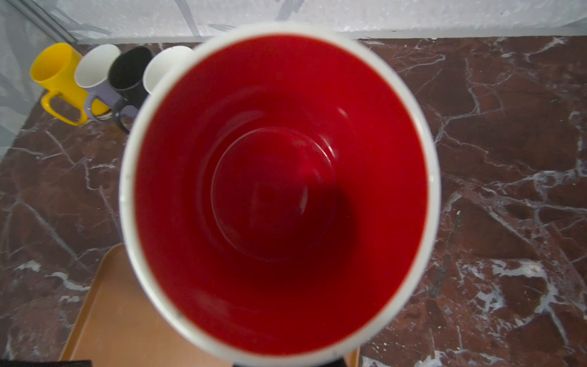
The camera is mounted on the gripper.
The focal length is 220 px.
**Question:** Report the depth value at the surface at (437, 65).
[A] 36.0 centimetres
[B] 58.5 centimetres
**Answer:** A

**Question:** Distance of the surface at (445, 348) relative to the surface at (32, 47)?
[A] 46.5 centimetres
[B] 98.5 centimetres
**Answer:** B

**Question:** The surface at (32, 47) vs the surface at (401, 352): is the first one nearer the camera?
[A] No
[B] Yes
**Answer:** A

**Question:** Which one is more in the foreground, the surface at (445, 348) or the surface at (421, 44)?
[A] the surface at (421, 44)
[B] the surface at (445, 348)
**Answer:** B

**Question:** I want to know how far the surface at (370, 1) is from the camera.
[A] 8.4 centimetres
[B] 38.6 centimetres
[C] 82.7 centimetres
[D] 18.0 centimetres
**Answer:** B

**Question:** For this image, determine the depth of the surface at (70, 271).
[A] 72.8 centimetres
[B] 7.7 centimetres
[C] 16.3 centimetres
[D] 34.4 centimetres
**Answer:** D

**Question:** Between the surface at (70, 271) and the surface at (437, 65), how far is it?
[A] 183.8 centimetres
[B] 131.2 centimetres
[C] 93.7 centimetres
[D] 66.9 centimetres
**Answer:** D

